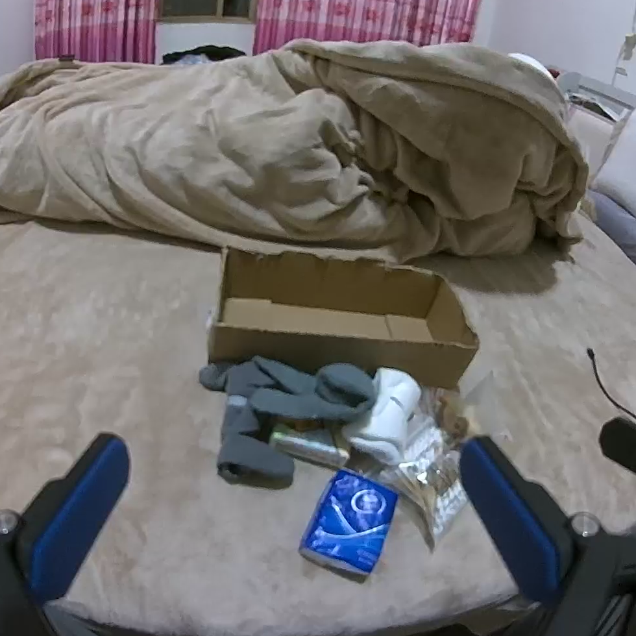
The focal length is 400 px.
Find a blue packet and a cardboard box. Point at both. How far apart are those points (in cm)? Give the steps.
Blue packet: pixel (346, 533), depth ≈ 26.1 cm
Cardboard box: pixel (295, 308), depth ≈ 45.1 cm
Gap across the image ≈ 17.6 cm
Depth gap = 45.1 - 26.1 = 19.0 cm
Distance = sqrt(gap across the image^2 + depth gap^2) = sqrt(17.6^2 + 19.0^2) = 25.9 cm
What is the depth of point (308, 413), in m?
0.291
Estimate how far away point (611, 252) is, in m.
0.847
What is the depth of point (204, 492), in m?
0.283
